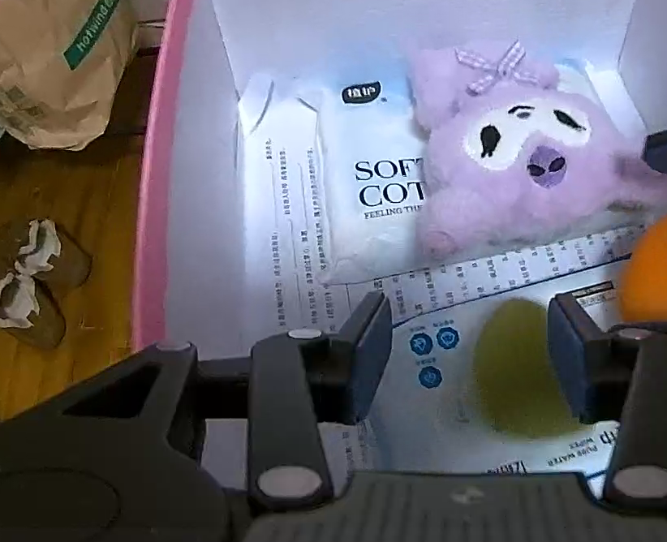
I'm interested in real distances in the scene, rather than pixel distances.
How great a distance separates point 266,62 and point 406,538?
24.9 cm

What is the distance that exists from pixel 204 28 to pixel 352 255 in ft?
0.352

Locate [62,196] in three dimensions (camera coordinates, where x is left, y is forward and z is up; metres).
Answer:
(0.562, 1.156, 0.128)

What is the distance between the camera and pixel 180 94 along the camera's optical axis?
0.184 meters

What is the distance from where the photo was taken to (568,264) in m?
0.229

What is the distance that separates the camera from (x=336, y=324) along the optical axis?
24.3cm

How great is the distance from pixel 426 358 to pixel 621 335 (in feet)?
0.362

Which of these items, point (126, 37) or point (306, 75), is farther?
point (126, 37)

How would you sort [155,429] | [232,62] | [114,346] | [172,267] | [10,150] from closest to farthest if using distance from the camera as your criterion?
[155,429] < [172,267] < [232,62] < [114,346] < [10,150]

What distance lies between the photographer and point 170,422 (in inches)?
3.30

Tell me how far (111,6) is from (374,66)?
2.841 ft

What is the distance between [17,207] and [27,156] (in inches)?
5.14

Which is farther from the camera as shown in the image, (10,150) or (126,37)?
(10,150)

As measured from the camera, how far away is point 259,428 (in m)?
0.085

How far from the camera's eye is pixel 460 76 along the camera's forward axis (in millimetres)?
233

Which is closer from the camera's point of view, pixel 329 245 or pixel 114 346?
pixel 329 245

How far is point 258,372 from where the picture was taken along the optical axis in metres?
0.104

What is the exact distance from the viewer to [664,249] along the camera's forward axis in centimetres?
19.5

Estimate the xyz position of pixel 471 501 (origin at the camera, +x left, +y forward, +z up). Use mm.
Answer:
(-14, 61, -25)

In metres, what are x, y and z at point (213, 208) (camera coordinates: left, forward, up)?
(0.043, 0.215, 0.021)

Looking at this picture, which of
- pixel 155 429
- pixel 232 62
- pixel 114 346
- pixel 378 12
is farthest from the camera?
pixel 114 346

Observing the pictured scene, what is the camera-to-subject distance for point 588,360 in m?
0.111

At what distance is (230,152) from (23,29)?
74.9 cm
